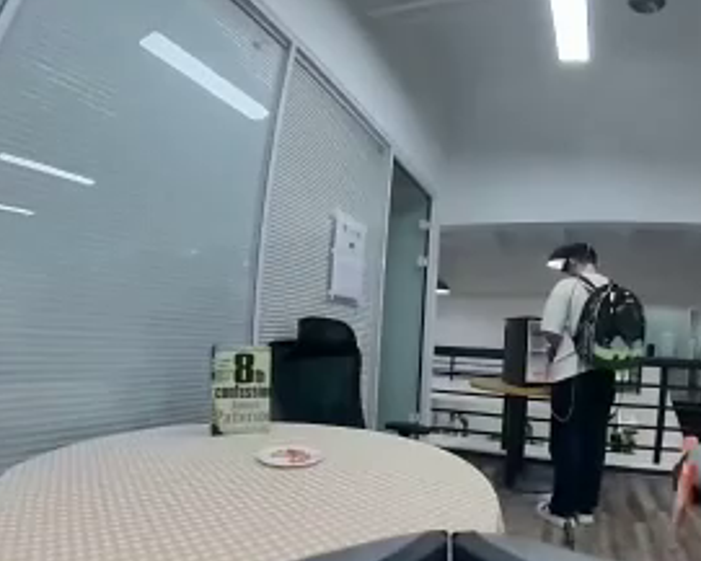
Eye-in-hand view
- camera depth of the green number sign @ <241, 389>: 1.09 metres
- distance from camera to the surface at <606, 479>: 2.27 metres
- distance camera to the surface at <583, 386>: 1.76 metres
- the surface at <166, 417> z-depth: 1.23 metres
